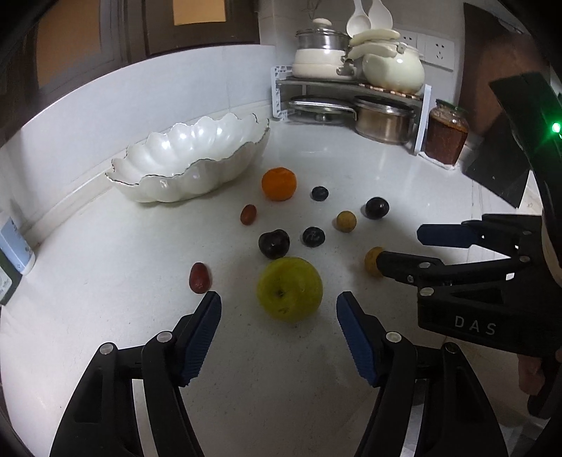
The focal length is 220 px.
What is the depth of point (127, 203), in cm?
30.7
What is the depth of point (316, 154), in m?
0.38
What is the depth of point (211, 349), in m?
0.15
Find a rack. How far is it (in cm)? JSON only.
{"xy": [281, 73], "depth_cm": 46.6}
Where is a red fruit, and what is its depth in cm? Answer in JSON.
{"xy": [200, 280], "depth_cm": 17.9}
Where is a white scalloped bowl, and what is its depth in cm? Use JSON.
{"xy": [180, 164], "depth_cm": 37.7}
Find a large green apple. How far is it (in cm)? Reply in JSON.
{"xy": [289, 286], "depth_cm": 13.8}
